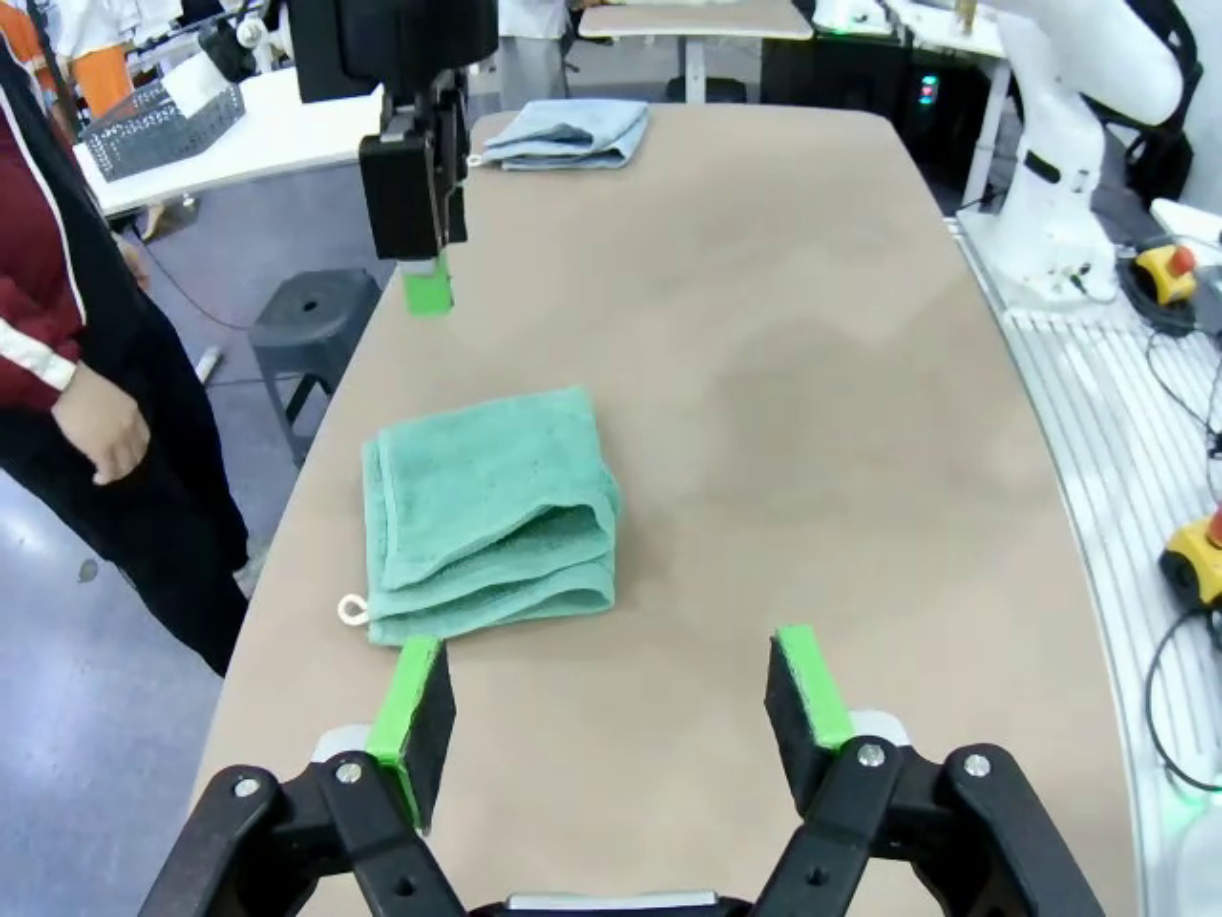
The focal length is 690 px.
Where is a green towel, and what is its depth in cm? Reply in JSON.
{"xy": [489, 497], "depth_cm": 47.6}
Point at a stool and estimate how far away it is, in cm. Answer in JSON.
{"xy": [308, 329], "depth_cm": 139.4}
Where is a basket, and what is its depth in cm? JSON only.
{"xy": [142, 134], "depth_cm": 98.6}
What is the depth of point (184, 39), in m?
2.732
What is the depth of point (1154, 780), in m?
0.420
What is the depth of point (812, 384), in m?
0.540
